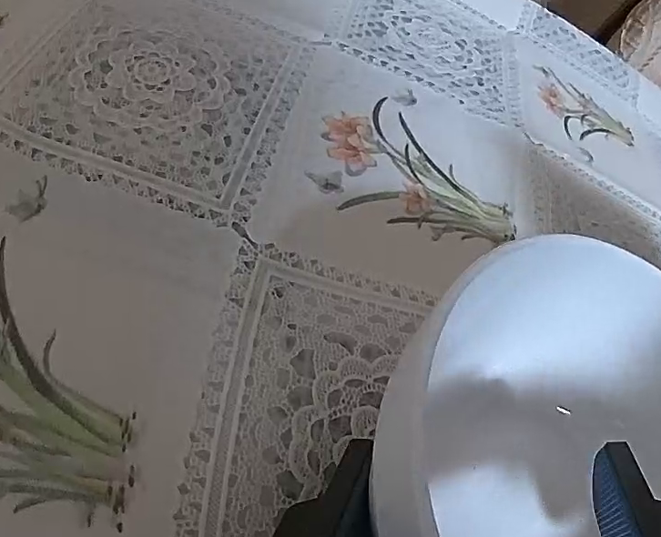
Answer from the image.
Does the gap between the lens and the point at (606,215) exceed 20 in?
no
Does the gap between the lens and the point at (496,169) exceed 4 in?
yes
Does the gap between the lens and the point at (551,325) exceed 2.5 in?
yes
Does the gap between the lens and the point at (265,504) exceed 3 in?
yes
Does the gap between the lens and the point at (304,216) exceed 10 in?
no
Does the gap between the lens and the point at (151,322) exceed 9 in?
no
